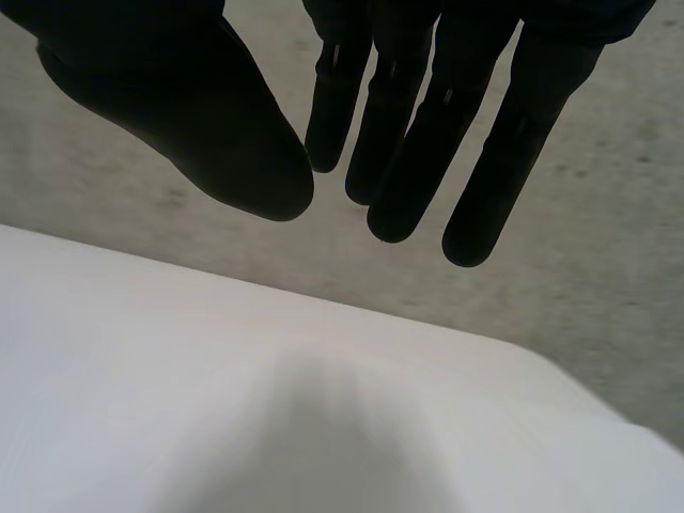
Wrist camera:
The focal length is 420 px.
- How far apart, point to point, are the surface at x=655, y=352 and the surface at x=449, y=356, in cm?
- 31.6 cm
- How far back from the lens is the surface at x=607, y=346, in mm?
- The camera is 506 mm from the surface at x=607, y=346.
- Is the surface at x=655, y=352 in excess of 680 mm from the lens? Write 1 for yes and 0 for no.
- 0
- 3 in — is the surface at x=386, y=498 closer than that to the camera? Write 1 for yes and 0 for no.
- 0
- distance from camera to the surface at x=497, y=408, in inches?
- Somewhere near 11.5 in.
